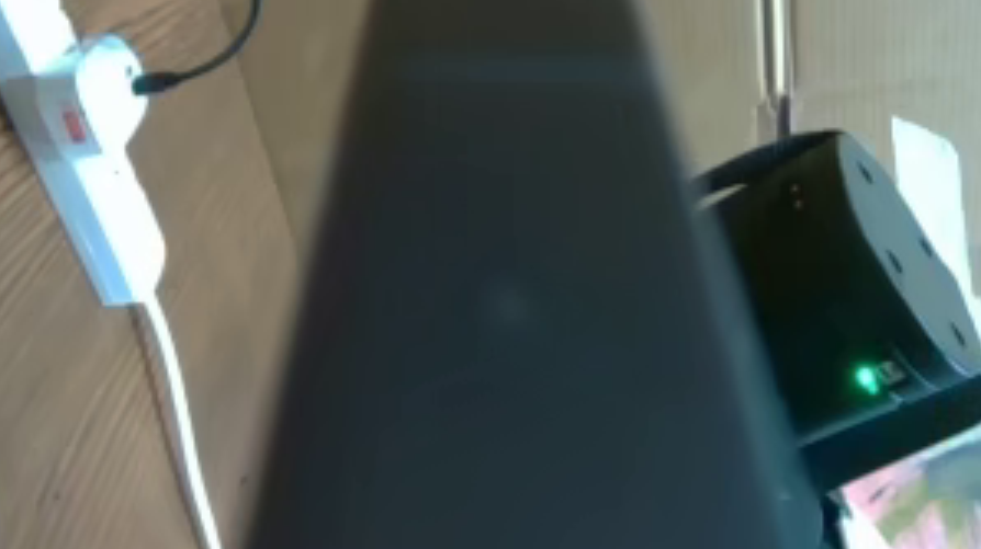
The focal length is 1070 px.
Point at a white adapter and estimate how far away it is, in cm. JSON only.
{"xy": [60, 73], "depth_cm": 53.3}
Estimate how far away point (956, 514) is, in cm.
111.5
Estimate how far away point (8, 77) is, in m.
0.535
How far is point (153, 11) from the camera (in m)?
0.748
